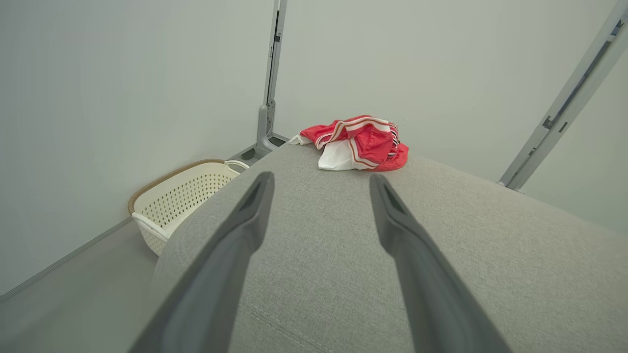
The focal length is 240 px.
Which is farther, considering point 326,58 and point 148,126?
point 326,58

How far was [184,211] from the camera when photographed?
713 mm

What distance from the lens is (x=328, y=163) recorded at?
1.418ft

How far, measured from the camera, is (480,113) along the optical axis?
79.5 centimetres

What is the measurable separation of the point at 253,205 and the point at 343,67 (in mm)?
922

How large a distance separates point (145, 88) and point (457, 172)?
717 mm

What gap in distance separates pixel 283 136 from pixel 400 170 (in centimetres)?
75.5

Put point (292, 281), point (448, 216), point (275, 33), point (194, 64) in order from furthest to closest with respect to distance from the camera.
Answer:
point (275, 33)
point (194, 64)
point (448, 216)
point (292, 281)

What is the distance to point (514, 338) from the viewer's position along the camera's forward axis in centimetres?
24.1

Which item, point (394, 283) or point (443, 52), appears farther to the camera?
point (443, 52)

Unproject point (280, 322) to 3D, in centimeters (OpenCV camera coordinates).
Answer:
(-3.3, 15.6, 23.6)

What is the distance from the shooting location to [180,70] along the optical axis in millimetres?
582

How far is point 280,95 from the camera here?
106.2cm

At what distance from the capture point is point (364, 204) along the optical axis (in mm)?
368

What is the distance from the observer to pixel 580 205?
77.6 cm

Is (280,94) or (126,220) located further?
(280,94)

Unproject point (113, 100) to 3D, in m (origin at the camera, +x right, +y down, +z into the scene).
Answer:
(-0.404, -0.135, 0.469)

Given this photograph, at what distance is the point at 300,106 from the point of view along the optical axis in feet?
3.43

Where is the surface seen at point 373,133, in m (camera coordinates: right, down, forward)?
(0.100, -0.057, 0.399)

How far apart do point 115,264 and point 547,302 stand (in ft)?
2.64

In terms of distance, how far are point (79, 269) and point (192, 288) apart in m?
0.70

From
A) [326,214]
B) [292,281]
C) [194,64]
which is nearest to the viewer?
[292,281]

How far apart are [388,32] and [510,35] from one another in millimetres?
356
